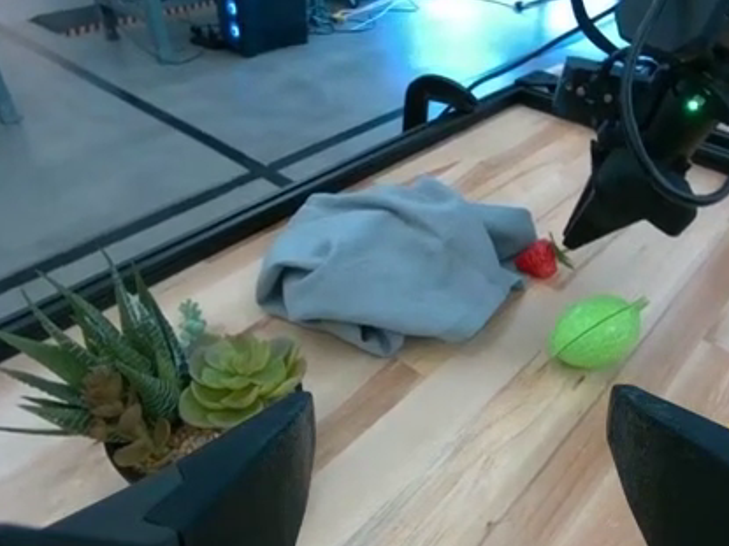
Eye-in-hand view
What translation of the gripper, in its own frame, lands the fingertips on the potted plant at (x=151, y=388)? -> In the gripper's own frame, the offset from the fingertips to the potted plant at (x=151, y=388) is 13.0cm to the left, 6.8cm down and 14.1cm forward.
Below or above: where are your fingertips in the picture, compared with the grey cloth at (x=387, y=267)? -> In the picture, the fingertips are below the grey cloth at (x=387, y=267).
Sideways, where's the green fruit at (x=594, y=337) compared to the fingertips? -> The off-center distance of the green fruit at (x=594, y=337) from the gripper centerline is 11.8cm to the right.
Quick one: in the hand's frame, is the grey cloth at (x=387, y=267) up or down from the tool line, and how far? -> The gripper's vertical error to the grey cloth at (x=387, y=267), expressed in its own frame, is 5.4cm down.
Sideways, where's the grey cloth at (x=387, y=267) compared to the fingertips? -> The off-center distance of the grey cloth at (x=387, y=267) from the gripper centerline is 2.5cm to the left.
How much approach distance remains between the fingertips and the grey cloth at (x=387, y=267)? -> In the pointing direction, the distance still to close between the jaws and the grey cloth at (x=387, y=267) is 30.4cm.
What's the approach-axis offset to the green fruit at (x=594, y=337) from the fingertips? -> The approach depth from the fingertips to the green fruit at (x=594, y=337) is about 26.5cm.
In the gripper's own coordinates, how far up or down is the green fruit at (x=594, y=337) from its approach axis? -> The TCP, moving up or down in the end effector's frame to center on the green fruit at (x=594, y=337), needs to go 9.3cm down.
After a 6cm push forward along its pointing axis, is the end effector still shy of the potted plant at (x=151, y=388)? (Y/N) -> Y.
